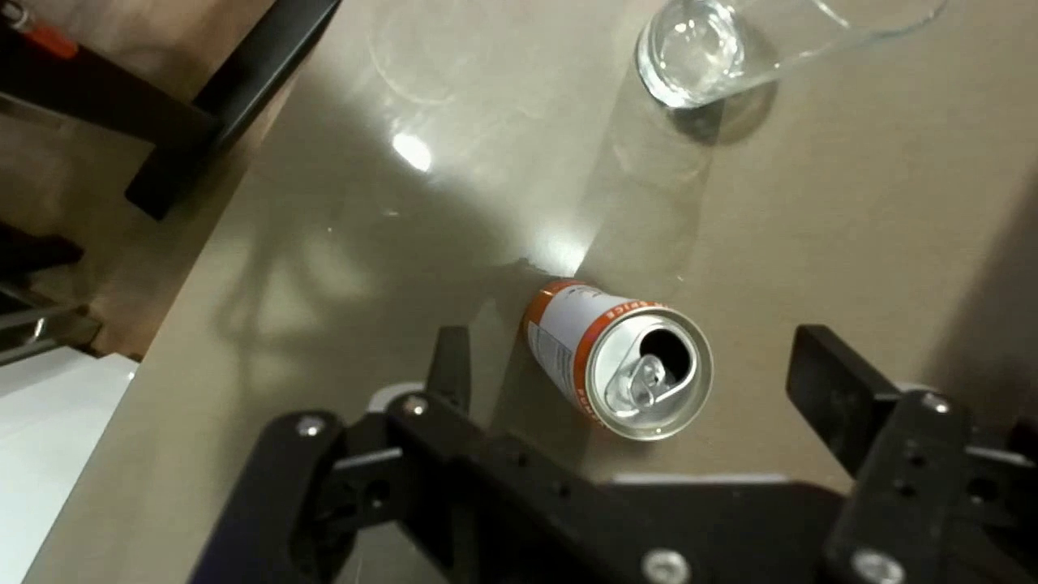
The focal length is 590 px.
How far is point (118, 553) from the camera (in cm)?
32.9
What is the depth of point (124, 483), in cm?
32.7
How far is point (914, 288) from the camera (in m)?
0.401
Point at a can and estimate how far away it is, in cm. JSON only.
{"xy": [619, 359], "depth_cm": 23.6}
